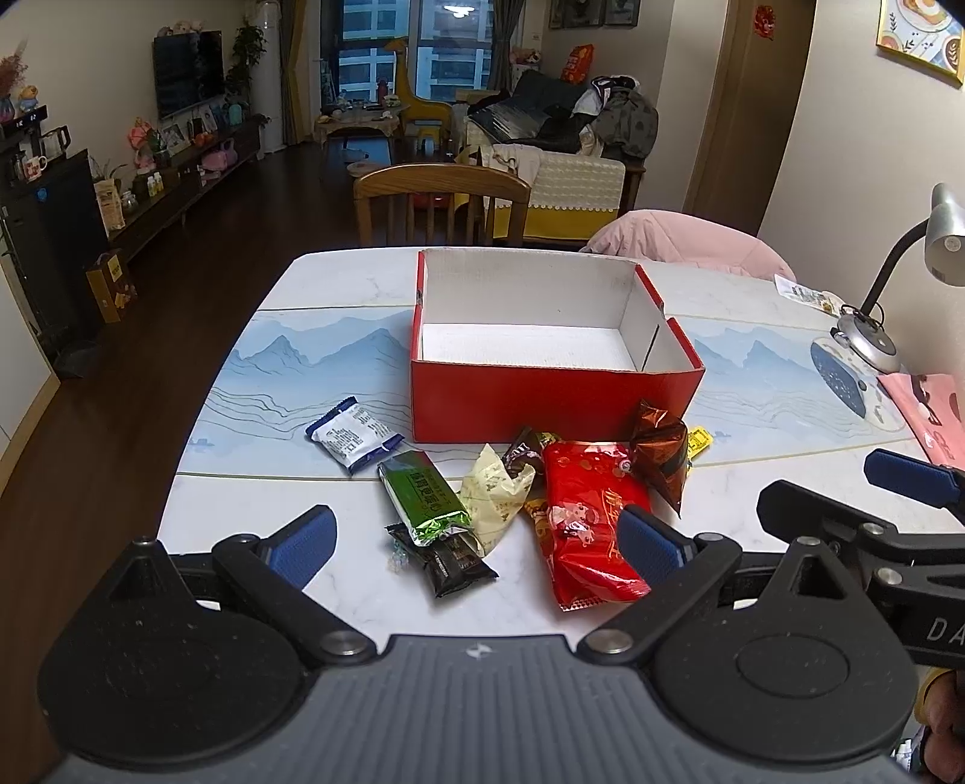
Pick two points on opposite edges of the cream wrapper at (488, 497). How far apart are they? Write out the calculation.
True size ≈ 5.4 cm
Edges: (462, 481), (516, 515)
Apparent size = √((516 − 462)² + (515 − 481)²) = 64 px
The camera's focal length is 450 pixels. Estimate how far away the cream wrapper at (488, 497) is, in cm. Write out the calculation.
Distance = focal length × true size / apparent size = 450 × 5.4 / 64 = 38.0 cm
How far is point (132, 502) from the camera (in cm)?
109.4
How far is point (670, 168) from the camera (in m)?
1.993
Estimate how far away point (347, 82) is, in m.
3.777
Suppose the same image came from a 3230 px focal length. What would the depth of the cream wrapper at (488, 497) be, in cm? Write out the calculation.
Distance = focal length × true size / apparent size = 3230 × 5.4 / 64 = 272.5 cm
